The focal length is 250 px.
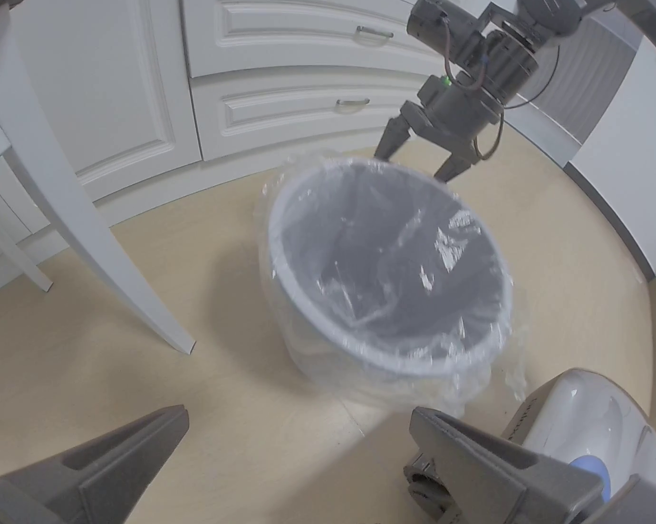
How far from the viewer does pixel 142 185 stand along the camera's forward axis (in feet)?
1.405

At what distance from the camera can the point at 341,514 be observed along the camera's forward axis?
0.235m

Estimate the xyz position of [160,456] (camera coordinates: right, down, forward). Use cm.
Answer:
(-5.8, 6.8, 5.8)

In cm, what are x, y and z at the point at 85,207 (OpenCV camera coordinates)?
(-15.5, -4.1, 11.4)

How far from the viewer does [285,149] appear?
0.614m

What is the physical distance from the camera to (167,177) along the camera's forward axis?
1.498 ft

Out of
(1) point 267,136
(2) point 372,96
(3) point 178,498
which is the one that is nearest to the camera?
(3) point 178,498

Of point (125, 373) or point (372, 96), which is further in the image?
point (372, 96)

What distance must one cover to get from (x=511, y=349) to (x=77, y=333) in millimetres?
870

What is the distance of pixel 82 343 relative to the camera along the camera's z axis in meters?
0.280

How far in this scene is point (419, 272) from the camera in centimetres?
29.4

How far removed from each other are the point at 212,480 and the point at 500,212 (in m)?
1.049

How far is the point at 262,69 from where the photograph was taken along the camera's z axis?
40.6 cm

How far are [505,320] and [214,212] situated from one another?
539mm

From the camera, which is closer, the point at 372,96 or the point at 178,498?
the point at 178,498

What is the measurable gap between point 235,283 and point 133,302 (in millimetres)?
234

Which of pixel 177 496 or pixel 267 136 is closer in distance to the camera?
pixel 177 496

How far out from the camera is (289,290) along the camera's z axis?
0.531 feet

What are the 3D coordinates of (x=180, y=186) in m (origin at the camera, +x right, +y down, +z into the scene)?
(-0.331, -0.182, 0.495)

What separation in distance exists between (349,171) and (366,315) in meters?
0.193

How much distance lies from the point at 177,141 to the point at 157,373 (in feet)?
1.417

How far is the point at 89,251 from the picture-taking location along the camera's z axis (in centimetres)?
12.5

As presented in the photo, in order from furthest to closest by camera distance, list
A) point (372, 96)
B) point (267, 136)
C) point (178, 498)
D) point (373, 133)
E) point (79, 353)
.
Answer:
point (373, 133) → point (372, 96) → point (267, 136) → point (79, 353) → point (178, 498)
